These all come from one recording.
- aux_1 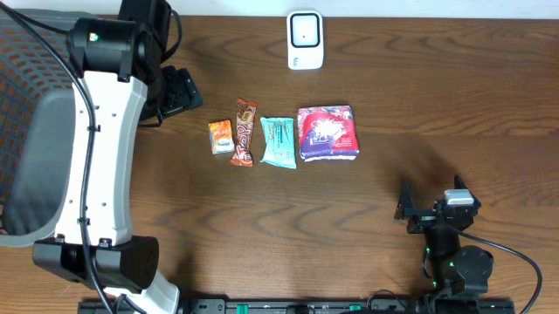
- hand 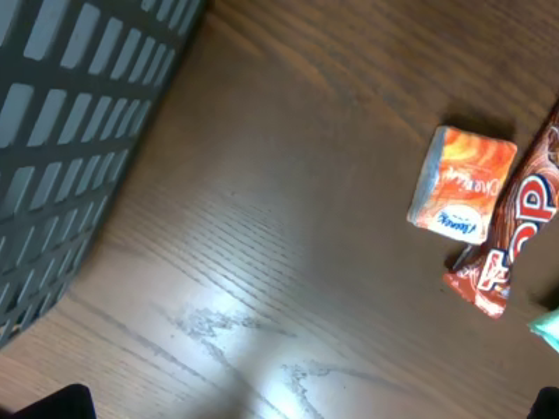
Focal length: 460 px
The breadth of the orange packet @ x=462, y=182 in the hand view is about 0.06 meters.
